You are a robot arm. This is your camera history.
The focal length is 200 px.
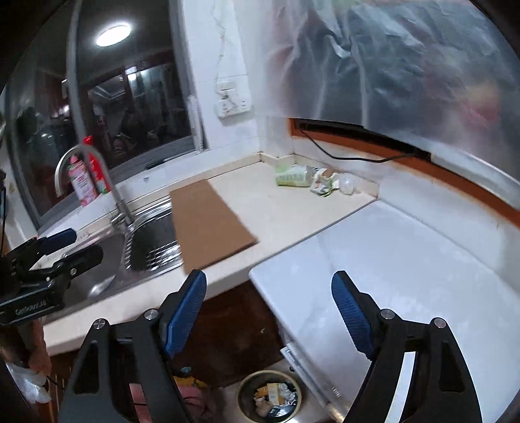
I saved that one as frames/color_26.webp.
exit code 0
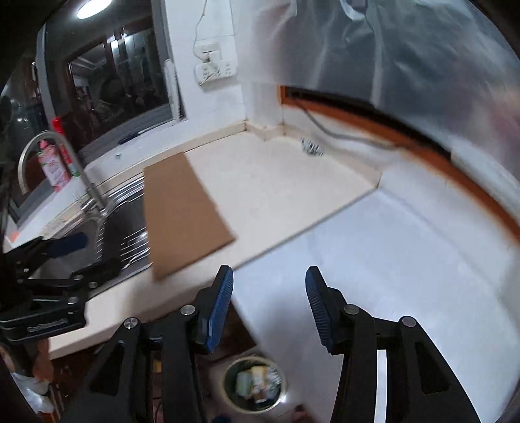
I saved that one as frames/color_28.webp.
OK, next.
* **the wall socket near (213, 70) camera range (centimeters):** 53.0
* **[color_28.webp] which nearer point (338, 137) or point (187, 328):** point (187, 328)
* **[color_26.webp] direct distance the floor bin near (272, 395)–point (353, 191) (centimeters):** 86.4
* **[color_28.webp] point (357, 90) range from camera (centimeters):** 29.2
